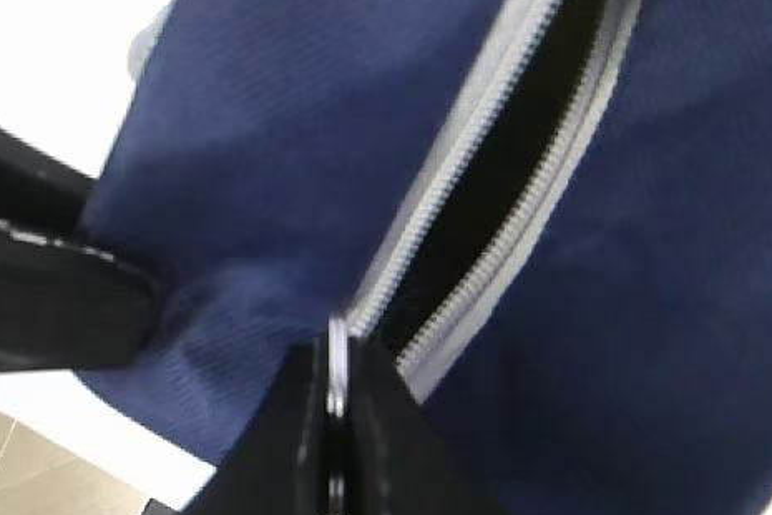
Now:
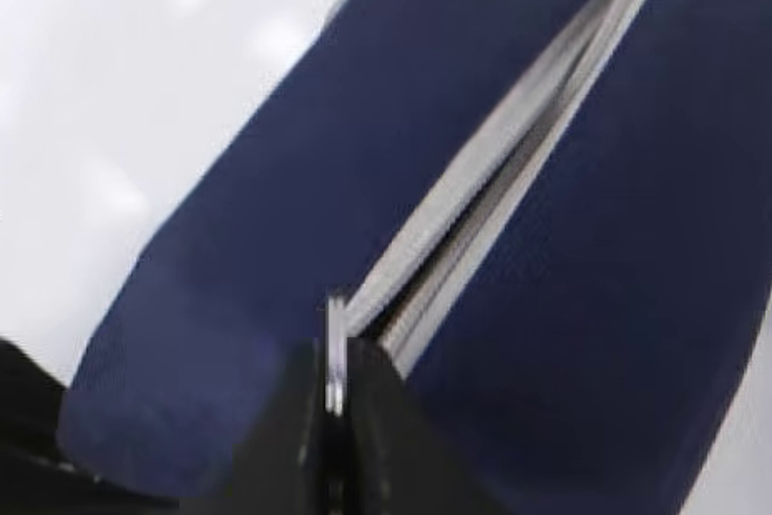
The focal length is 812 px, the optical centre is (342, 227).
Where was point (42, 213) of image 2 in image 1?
[47, 121]
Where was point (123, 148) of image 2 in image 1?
[116, 37]
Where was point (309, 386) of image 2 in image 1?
on the gripper
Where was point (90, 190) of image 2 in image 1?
[90, 87]
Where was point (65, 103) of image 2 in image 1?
[48, 2]
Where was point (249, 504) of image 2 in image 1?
on the gripper
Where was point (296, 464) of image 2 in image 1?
on the gripper
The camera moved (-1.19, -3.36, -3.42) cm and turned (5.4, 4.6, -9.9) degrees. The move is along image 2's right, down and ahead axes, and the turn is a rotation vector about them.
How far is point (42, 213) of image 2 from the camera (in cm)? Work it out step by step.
Match in image 1: (47, 121)
Lens distortion: small
With the camera's turn undone = (47, 121) rotated by (-5.4, -4.6, 9.9) degrees = (-8, 140)
Disparity in y = 140 - 213 = -73 px
Pixels from centre = 140 - 227 = -87 px
Depth = (focal length * move down - pixels from centre * move ahead) / disparity = (812 * (-3.36) - (-87) * (-3.42)) / (-73) = (-2728.32 - 297.54) / (-73) = -3025.86 / (-73) = 41.5 cm
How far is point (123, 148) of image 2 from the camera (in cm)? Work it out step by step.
Match in image 1: (116, 37)
Lens distortion: small
With the camera's turn undone = (116, 37) rotated by (-5.4, -4.6, 9.9) degrees = (80, 71)
Disparity in y = 71 - 148 = -77 px
Pixels from centre = 71 - 227 = -156 px
Depth = (focal length * move down - pixels from centre * move ahead) / disparity = (812 * (-3.36) - (-156) * (-3.42)) / (-77) = (-2728.32 - 533.52) / (-77) = -3261.84 / (-77) = 42.4 cm
